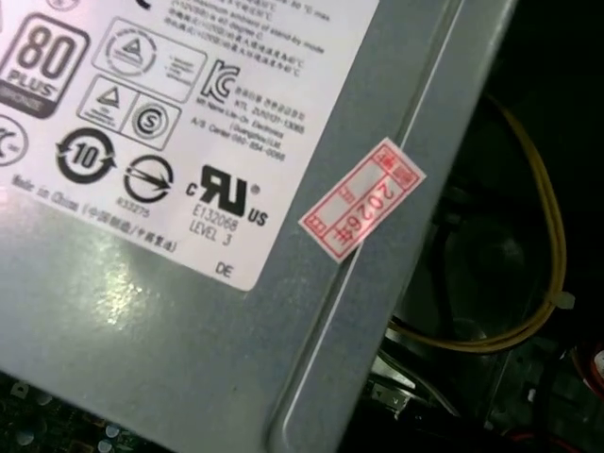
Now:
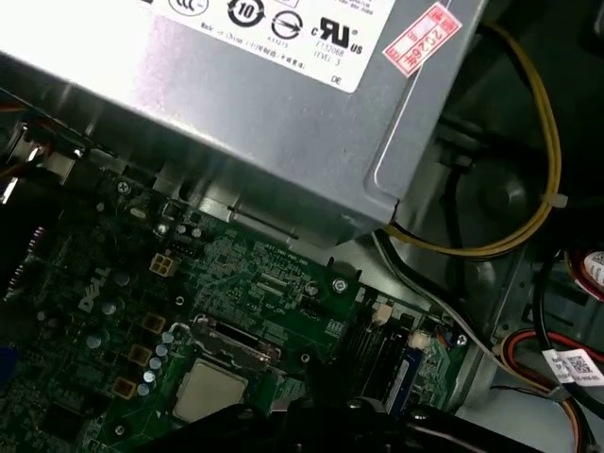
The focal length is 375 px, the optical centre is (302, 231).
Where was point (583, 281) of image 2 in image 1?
[592, 382]
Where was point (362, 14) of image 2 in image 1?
[269, 160]
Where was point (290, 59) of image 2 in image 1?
[152, 236]
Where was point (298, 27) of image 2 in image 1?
[167, 183]
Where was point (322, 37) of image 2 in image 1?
[203, 198]
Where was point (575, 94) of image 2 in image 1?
[579, 163]
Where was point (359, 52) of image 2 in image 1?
[261, 222]
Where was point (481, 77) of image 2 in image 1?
[470, 137]
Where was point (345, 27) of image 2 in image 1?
[241, 182]
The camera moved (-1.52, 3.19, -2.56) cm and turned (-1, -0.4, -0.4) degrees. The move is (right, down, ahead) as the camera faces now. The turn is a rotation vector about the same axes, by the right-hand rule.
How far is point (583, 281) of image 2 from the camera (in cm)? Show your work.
Same point in image 1: (592, 382)
Lens distortion: small
Without the rotation = (592, 382) rotated by (1, 0.4, 0.4) degrees = (593, 377)
Disparity in y = 377 − 281 = 96 px
Pixels from centre = 377 − 231 = 146 px
Depth = (focal length × move down − pixels from centre × move ahead) / disparity = (375 × 3.19 − 146 × (-2.56)) / 96 = (1196.25 − (-373.76)) / 96 = 1570.01 / 96 = 16.4 cm
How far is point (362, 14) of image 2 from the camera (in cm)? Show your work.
Same point in image 1: (269, 160)
Lens distortion: small
Without the rotation = (269, 160) rotated by (1, 0.4, 0.4) degrees = (272, 153)
Disparity in y = 153 − 14 = 139 px
Pixels from centre = 153 − 231 = -78 px
Depth = (focal length × move down − pixels from centre × move ahead) / disparity = (375 × 3.19 − (-78) × (-2.56)) / 139 = (1196.25 − 199.68) / 139 = 996.57 / 139 = 7.2 cm
